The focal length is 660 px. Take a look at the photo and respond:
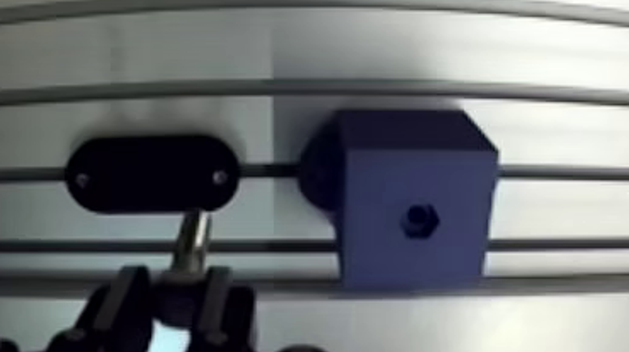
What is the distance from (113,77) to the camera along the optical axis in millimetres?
356

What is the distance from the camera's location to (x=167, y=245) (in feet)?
1.316

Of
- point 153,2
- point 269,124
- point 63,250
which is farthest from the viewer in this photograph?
point 63,250

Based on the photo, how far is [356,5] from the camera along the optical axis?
1.153 feet

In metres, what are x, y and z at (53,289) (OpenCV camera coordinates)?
(-0.170, 0.072, 0.396)

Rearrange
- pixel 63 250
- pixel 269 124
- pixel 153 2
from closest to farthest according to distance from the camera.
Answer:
pixel 153 2
pixel 269 124
pixel 63 250

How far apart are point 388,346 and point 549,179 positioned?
0.151 m

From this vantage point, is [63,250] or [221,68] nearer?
[221,68]

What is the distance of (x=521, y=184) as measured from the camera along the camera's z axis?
38.9cm

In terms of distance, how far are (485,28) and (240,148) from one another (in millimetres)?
156

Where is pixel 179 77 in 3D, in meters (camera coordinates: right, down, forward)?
(-0.075, -0.056, 0.358)

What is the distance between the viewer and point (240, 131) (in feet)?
1.220

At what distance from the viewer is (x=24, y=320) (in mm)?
398

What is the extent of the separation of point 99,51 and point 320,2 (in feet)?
0.415

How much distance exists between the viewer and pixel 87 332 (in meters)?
0.133

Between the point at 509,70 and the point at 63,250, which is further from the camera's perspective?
the point at 63,250

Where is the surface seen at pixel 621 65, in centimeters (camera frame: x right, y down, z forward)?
(18.6, -7.0, 36.2)

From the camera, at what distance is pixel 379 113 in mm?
358

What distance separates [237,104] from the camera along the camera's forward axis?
1.200 ft

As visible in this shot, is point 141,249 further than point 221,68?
Yes

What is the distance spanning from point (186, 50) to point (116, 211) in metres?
0.102

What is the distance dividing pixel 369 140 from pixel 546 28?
132mm

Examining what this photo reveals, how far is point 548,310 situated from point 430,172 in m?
0.171
